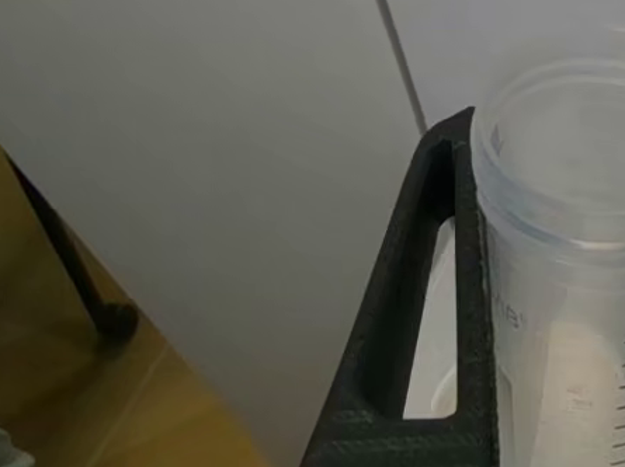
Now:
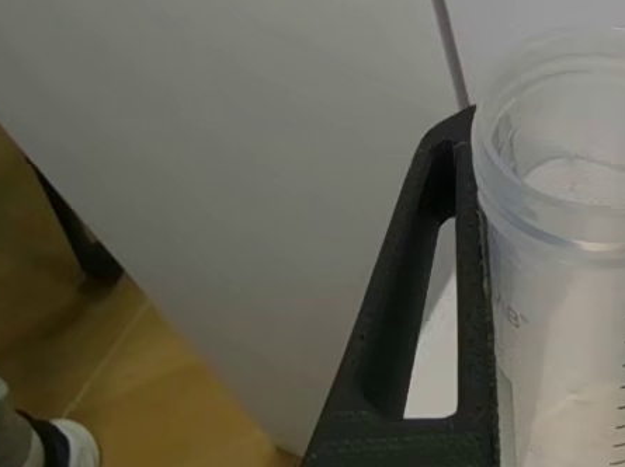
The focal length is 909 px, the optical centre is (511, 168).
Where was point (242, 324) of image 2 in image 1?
[262, 359]
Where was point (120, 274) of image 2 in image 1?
[135, 322]
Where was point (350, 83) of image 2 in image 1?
[354, 141]
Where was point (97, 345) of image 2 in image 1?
[122, 397]
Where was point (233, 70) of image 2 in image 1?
[259, 136]
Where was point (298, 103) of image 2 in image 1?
[312, 158]
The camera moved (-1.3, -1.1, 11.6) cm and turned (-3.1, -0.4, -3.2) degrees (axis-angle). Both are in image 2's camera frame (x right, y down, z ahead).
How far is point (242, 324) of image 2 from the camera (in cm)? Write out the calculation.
Match in image 1: (262, 359)
Lens distortion: small
Without the rotation = (262, 359) rotated by (3.1, 0.4, 3.2) degrees = (262, 294)
Disparity in y = 294 - 324 = -30 px
Pixels from centre = 294 - 168 = 126 px
Depth = (focal length * move down - pixels from centre * move ahead) / disparity = (909 * (-1.1) - 126 * 11.6) / (-30) = (-999.9 - 1461.6) / (-30) = -2461.5 / (-30) = 82.0 cm
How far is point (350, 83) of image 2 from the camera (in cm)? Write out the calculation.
Match in image 1: (354, 141)
Lens distortion: small
Without the rotation = (354, 141) rotated by (3.1, 0.4, 3.2) degrees = (363, 83)
Disparity in x = 363 - 350 = 13 px
Pixels from centre = 363 - 511 = -148 px
Depth = (focal length * move right - pixels from centre * move ahead) / disparity = (909 * (-1.3) - (-148) * 11.6) / 13 = (-1181.7 - (-1716.8)) / 13 = 535.1 / 13 = 41.2 cm
